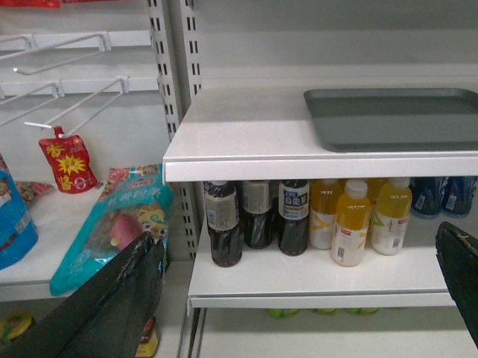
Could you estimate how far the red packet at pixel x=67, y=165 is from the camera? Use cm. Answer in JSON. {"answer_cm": 82.1}
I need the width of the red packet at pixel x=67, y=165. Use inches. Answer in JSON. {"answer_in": 3.7}
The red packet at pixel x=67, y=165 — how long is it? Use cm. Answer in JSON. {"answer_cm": 17.1}
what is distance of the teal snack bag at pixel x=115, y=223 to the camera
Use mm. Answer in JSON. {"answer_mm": 679}
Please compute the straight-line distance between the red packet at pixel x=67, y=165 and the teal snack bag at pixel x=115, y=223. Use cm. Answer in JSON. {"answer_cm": 25.4}
